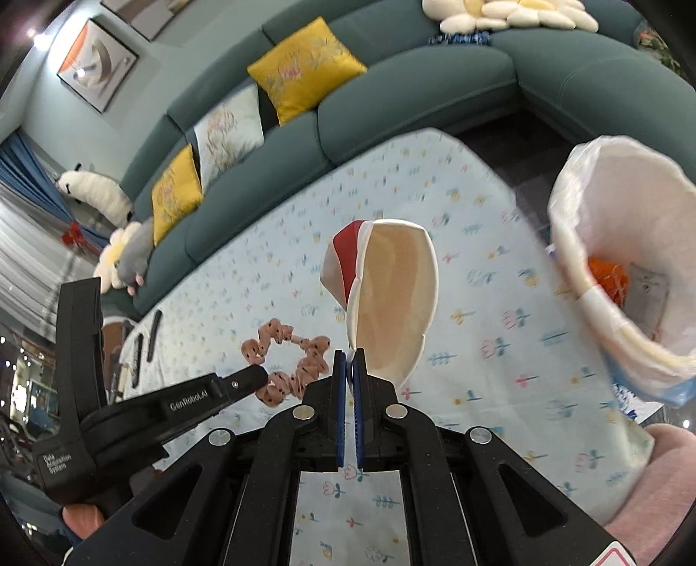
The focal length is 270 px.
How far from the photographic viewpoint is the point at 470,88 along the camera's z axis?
57.6 cm

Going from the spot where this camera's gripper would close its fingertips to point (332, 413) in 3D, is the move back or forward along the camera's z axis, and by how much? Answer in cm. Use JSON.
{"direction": "back", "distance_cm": 4.6}

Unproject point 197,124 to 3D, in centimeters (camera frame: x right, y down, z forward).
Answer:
(-82.4, -90.9, 107.7)

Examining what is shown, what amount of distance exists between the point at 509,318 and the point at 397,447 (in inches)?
7.08

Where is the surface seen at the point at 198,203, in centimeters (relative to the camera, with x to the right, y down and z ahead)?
(-74.7, -43.8, 113.0)

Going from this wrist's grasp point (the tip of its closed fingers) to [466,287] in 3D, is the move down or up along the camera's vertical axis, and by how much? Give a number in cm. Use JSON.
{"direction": "up", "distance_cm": 4.2}

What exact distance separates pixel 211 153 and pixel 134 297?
0.947 metres

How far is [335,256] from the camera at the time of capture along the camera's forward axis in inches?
5.85

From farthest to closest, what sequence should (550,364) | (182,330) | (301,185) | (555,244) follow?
(301,185)
(182,330)
(555,244)
(550,364)

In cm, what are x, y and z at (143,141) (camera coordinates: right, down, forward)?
(-136.9, -100.5, 118.4)

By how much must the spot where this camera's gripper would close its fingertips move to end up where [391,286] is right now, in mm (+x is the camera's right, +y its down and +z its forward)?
(23, -40, 23)

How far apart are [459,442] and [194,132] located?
1690mm

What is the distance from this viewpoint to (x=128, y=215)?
1.497 metres

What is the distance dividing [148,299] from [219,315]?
111.8cm

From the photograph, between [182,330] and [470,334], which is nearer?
[470,334]

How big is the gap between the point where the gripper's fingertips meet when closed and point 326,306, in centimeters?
19.1

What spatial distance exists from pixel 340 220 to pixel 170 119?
1.559 metres

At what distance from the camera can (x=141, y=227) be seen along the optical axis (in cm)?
127.2

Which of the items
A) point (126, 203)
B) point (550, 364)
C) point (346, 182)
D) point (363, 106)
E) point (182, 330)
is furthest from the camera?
point (126, 203)

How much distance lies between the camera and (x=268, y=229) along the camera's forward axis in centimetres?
48.3

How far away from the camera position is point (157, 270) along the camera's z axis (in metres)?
1.101

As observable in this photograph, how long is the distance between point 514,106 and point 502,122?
29.5cm

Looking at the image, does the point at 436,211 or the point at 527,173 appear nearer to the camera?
the point at 436,211

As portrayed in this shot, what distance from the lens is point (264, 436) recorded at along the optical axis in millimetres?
68

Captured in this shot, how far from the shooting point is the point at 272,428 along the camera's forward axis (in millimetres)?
71

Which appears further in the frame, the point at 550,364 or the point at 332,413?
the point at 550,364

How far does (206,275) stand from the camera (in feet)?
1.814
